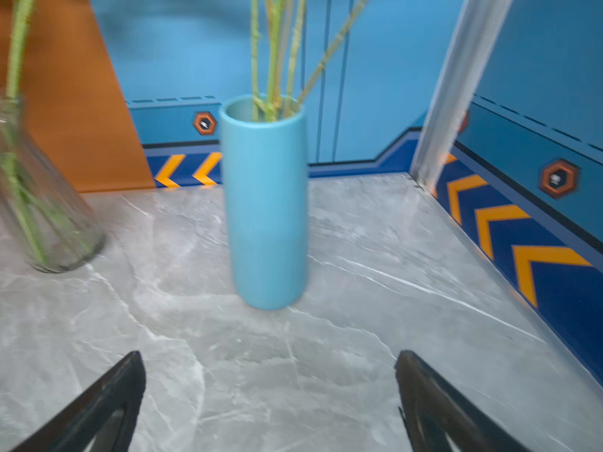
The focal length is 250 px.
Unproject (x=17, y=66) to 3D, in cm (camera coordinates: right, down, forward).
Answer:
(-29.9, -15.8, 22.6)

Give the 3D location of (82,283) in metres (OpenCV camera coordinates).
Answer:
(-0.309, 0.075, 0.323)

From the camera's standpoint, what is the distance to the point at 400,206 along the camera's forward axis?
478 millimetres

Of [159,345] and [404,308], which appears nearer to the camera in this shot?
[159,345]

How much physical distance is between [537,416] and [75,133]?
2.429ft

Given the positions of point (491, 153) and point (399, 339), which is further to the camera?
point (491, 153)

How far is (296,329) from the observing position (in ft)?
0.984

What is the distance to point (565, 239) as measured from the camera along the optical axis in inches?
14.11

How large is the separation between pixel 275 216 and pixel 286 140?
6.6cm

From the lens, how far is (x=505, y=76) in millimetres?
415

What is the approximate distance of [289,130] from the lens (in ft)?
0.636

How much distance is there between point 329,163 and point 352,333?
357mm

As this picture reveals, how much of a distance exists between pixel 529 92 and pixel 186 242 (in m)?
0.531

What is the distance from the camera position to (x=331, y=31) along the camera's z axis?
1.357 feet

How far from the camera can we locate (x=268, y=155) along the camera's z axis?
197mm

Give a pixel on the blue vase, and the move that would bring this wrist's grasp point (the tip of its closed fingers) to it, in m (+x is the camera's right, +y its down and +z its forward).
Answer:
(265, 203), offset (-0.020, -0.066, 0.128)

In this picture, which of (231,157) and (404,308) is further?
(404,308)

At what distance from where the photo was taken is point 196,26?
0.373 m
